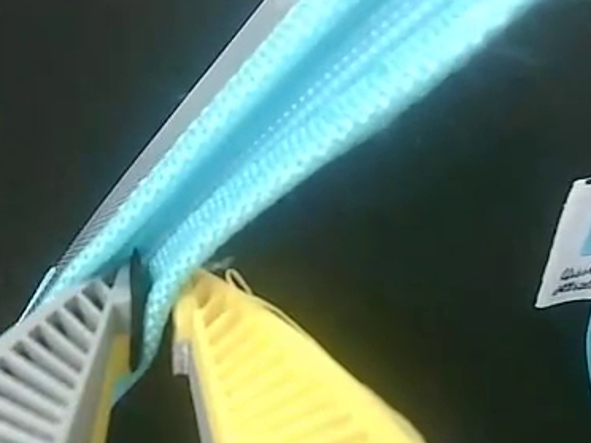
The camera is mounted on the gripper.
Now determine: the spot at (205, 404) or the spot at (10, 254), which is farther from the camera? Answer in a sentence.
The more distant is the spot at (10, 254).
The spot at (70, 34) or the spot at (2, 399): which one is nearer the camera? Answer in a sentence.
The spot at (2, 399) is nearer the lens.
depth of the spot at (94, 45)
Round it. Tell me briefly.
Close to 16 inches.
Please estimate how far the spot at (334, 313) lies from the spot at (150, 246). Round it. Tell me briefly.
Roughly 7 inches.
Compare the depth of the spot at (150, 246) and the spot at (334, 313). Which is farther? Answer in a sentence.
That would be the spot at (334, 313).
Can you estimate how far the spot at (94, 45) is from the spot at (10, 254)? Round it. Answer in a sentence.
They're about 6 inches apart.
